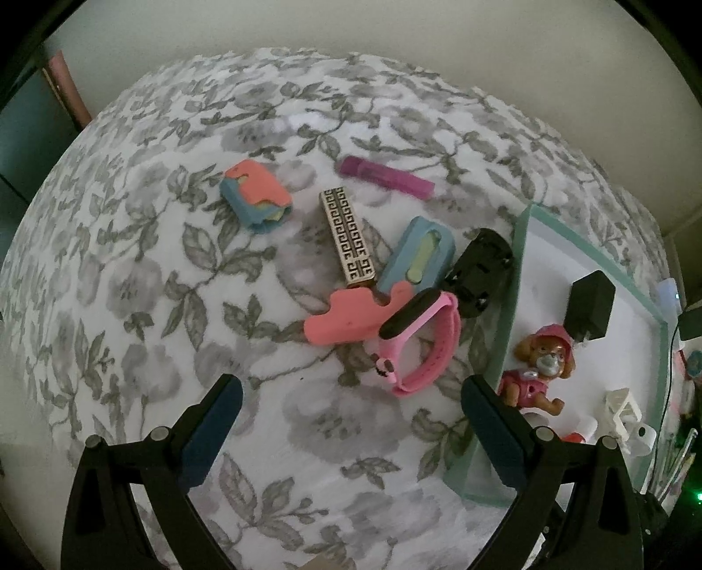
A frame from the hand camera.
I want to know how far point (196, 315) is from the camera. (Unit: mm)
174 mm.
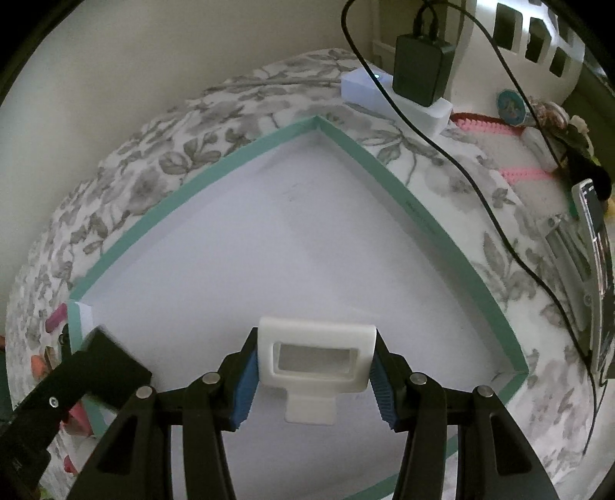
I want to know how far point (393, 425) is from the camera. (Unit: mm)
64 mm.
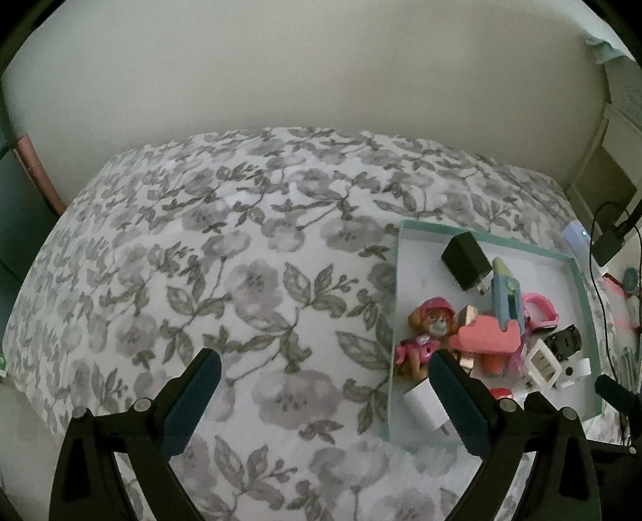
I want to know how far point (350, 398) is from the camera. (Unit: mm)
200 mm.
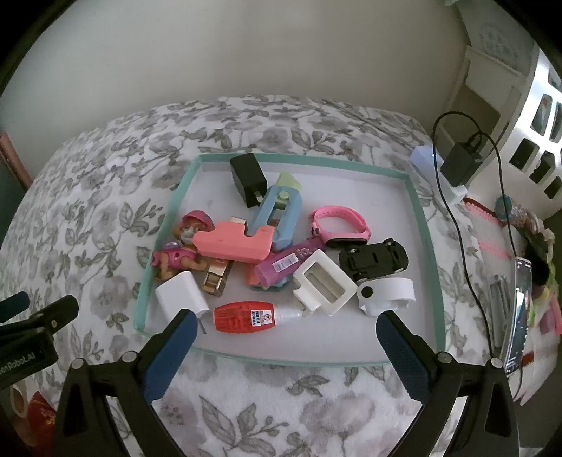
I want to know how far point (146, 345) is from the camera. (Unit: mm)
69 mm.
